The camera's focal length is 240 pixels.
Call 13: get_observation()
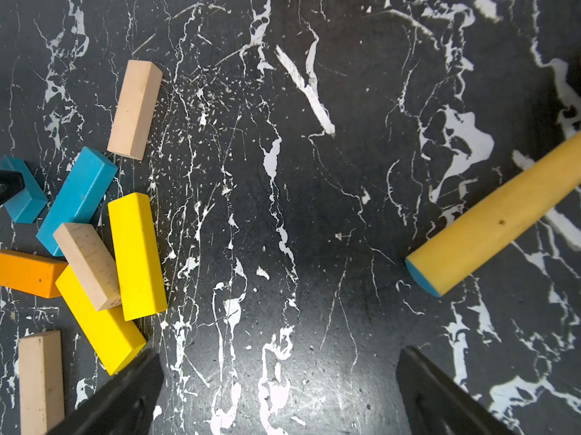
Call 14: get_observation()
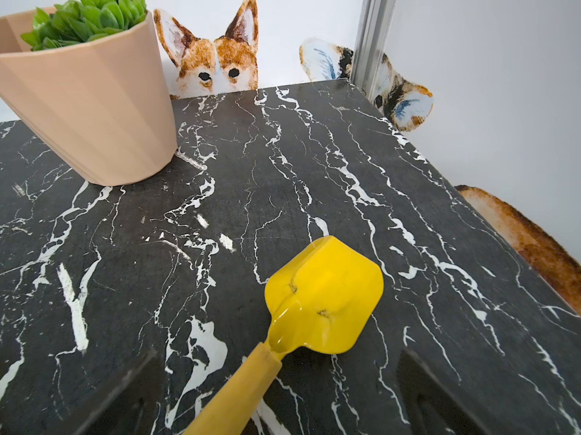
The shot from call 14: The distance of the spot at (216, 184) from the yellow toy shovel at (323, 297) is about 6.4 inches.
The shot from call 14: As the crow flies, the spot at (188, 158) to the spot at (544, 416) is 13.5 inches.
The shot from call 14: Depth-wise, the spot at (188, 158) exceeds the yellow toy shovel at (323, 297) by 5.1 inches.
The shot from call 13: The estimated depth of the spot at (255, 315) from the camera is 6.9 inches.
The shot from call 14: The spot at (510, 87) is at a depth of 9.7 inches.
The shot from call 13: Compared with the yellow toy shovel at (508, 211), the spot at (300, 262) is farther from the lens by 1.9 inches.
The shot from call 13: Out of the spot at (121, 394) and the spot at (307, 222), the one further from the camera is the spot at (307, 222).
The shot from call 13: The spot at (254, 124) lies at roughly 7.5 inches from the camera.
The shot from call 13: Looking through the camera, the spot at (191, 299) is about 7.4 inches away.
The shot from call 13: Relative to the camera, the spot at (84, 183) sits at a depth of 8.0 inches.
